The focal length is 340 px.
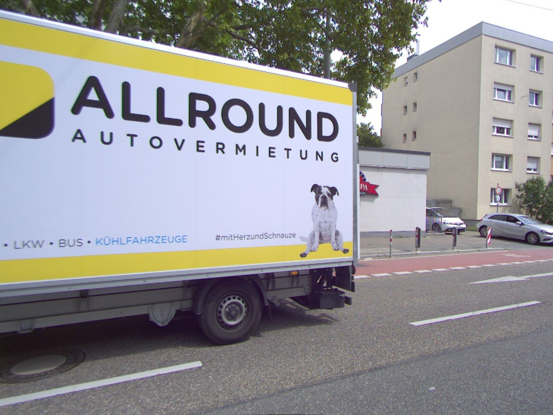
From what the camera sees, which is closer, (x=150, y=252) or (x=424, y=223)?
(x=150, y=252)

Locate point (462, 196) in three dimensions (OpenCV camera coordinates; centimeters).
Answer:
(1544, -87, 2791)

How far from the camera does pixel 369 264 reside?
194 inches

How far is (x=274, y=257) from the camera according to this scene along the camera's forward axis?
3919 mm

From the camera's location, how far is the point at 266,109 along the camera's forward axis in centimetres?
390

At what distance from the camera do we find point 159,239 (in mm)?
3379

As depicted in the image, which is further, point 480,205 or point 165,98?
point 480,205

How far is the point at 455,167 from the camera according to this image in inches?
1125

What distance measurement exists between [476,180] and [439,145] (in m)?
4.87

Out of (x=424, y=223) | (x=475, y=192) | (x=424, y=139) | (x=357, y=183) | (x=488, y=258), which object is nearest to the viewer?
(x=357, y=183)

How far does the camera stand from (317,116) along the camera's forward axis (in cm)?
423

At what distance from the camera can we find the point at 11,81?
297 cm

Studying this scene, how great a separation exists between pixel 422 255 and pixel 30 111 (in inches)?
442

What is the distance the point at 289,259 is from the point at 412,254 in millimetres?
8907

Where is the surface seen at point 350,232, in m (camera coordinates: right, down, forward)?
(0.97, 0.32, 4.42)

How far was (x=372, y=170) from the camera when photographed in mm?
4582

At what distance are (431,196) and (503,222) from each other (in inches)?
504

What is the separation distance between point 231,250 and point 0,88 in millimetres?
2449

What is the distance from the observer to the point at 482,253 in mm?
12121

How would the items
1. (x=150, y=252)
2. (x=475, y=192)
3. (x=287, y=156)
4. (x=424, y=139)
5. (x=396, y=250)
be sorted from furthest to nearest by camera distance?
(x=424, y=139) → (x=475, y=192) → (x=396, y=250) → (x=287, y=156) → (x=150, y=252)

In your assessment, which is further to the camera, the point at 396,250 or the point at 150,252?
the point at 396,250

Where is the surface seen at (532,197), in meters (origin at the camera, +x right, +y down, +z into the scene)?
(20.33, -0.76, 26.51)

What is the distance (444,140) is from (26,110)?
31978mm
